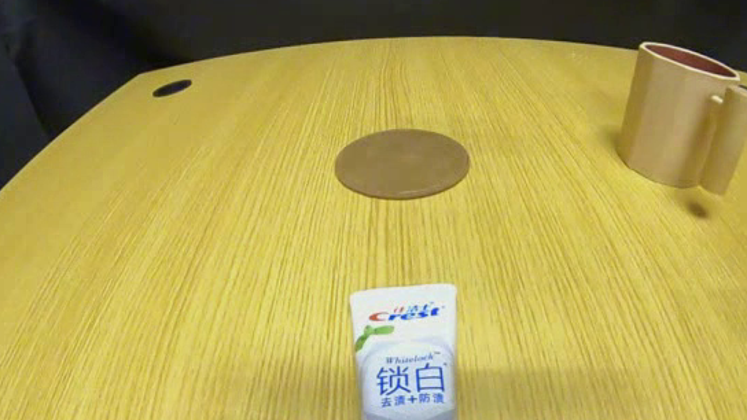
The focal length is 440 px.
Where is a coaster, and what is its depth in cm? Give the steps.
Location: (403, 164)
Endpoints: (335, 164), (470, 164)
Size in pixels = 470 − 335 = 135 px
Real size ≈ 9.3 cm
Distance from the camera = focal length × real size ÷ size in pixels = 440 × 9.3 ÷ 135 = 30.3 cm
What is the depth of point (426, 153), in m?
0.299
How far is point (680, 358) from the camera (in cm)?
17.1
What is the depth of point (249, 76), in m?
0.455
